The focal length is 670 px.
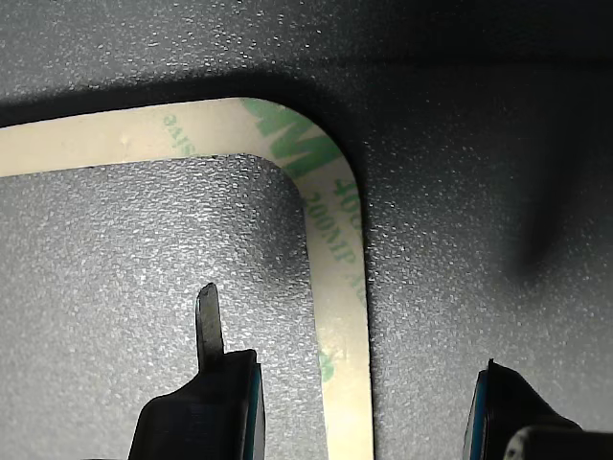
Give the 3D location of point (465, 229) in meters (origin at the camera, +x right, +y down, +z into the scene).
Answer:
(0.030, -0.003, 0.133)

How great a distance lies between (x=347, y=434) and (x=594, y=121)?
9.3cm

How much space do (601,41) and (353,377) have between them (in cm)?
9.1

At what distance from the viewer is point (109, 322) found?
150 millimetres

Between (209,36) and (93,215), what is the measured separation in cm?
4.8

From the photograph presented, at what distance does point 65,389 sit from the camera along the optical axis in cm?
16.1

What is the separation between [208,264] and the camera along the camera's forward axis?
0.141m

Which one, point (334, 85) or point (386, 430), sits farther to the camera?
point (386, 430)

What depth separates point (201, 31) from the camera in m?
0.119

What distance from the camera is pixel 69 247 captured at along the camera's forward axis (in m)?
0.142

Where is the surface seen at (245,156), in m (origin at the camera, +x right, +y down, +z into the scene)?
(-0.014, -0.018, 0.130)

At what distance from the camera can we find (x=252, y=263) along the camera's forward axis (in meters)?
0.140

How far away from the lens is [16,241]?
14.3cm

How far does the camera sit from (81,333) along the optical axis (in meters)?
0.152

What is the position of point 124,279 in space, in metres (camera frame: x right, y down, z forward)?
(-0.044, 0.008, 0.145)

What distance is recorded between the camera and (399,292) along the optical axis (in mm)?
141

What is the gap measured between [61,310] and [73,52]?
0.064 m

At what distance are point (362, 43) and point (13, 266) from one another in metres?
0.097

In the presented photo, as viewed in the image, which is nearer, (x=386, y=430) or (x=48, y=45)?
(x=48, y=45)

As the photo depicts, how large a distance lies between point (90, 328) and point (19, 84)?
62 mm
